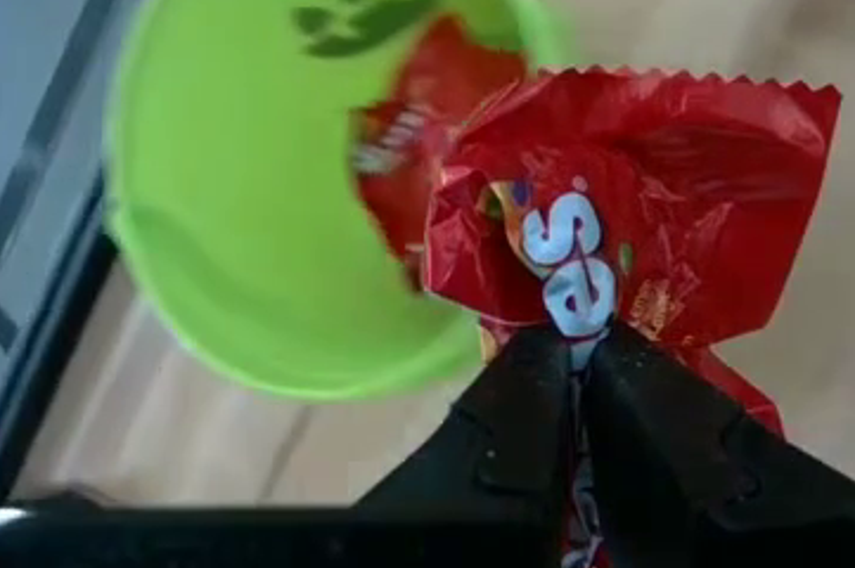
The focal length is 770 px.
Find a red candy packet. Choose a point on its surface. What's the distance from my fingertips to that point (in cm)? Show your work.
Where the fingertips would meet: pixel (577, 347), depth ≈ 11.0 cm
Red candy packet: pixel (650, 171), depth ≈ 11.2 cm
Ahead = object depth − fingertip depth = 11.2 − 11.0 = 0.2 cm
Right of the fingertips ≈ 1.1 cm
Down from the fingertips ≈ -2.5 cm
Straight-line distance = √(ahead² + right² + down²) = √(0.2² + 1.1² + (-2.5)²) = 2.7 cm
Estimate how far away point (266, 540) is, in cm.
3.5
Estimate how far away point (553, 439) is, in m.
0.069
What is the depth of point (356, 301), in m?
0.275
